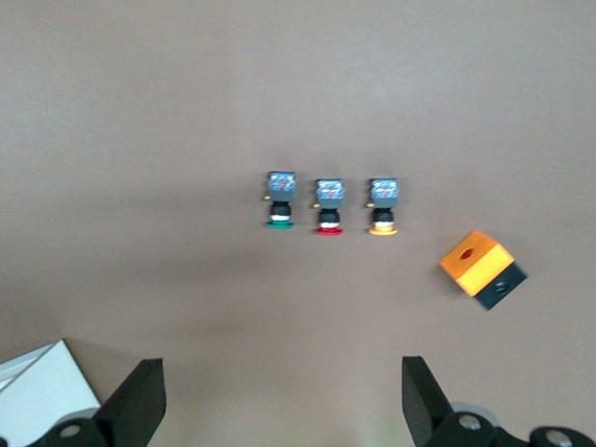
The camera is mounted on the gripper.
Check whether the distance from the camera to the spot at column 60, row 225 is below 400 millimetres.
no
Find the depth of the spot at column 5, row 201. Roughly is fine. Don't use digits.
five hundred eighty-two millimetres
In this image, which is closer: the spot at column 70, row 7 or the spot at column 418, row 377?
the spot at column 418, row 377
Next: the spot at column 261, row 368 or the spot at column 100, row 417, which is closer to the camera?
the spot at column 100, row 417
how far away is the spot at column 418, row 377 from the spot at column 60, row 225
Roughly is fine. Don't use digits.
five hundred ninety-nine millimetres
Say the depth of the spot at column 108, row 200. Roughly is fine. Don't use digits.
five hundred seventy-nine millimetres
